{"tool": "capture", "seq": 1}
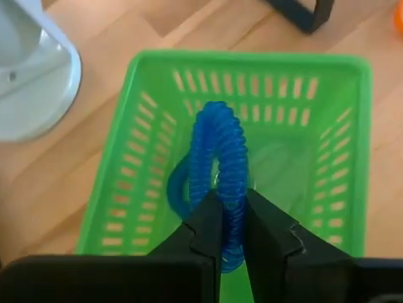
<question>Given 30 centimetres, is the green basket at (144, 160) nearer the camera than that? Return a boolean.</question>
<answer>True</answer>
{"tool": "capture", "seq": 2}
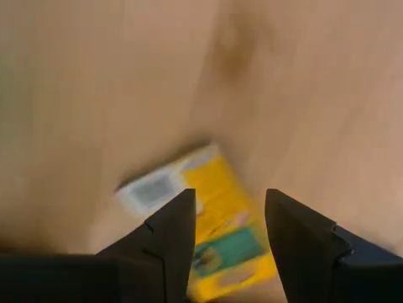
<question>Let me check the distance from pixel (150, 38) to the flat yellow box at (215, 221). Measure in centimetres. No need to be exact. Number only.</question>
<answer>12</answer>
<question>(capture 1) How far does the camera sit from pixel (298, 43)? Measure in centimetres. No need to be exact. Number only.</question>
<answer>19</answer>
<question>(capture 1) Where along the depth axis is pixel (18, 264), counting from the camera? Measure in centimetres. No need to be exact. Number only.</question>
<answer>4</answer>
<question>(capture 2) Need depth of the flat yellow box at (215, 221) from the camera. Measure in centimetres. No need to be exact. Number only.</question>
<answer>18</answer>
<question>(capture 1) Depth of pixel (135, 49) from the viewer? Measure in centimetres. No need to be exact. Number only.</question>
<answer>22</answer>
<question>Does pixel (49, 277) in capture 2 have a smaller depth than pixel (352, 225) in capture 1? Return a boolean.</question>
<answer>True</answer>
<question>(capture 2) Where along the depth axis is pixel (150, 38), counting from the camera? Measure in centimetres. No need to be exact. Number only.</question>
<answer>14</answer>
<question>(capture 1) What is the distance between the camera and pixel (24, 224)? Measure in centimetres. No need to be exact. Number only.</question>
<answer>19</answer>
